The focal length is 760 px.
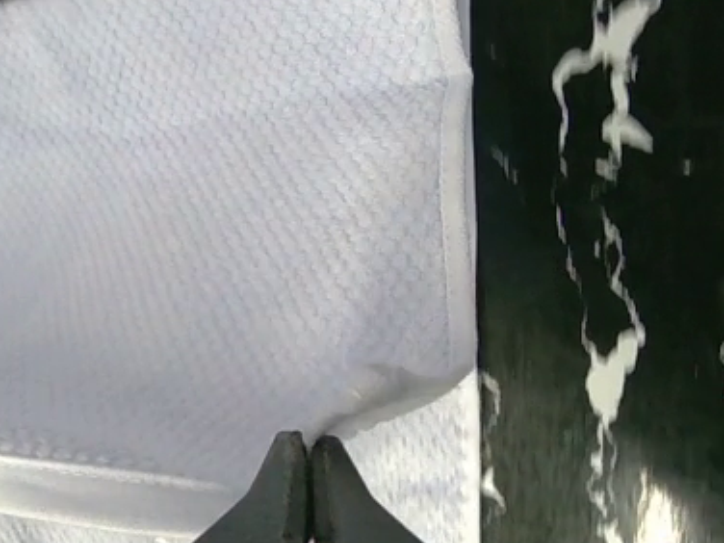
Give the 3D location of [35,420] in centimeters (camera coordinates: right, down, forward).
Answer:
(-9.3, 4.2, 20.6)

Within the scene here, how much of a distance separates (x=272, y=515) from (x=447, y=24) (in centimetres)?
16.2

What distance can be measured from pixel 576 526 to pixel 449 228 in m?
0.104

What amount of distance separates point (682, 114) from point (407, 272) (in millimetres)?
84

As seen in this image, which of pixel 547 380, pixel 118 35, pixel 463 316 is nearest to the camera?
pixel 463 316

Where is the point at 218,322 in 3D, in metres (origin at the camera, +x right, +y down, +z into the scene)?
(-0.043, 0.015, 0.224)

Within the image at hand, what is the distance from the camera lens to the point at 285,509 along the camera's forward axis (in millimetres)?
99

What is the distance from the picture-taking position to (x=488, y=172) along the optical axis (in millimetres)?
232

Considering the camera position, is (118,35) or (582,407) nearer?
(582,407)

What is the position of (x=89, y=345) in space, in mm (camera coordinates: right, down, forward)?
(-87, 24, 235)

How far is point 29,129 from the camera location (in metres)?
0.274

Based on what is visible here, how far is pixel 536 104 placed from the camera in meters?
0.224

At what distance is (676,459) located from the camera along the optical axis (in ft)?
0.727

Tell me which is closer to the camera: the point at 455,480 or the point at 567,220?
the point at 567,220

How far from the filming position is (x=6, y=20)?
275 mm

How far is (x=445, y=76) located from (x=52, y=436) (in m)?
0.149

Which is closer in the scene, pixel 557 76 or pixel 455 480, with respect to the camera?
pixel 557 76

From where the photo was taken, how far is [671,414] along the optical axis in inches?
8.70

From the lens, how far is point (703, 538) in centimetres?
22.1

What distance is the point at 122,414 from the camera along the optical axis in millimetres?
206

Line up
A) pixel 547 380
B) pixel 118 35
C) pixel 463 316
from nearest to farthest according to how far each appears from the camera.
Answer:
pixel 463 316
pixel 547 380
pixel 118 35

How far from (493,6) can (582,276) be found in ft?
0.266

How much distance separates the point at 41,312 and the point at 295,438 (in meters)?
0.152
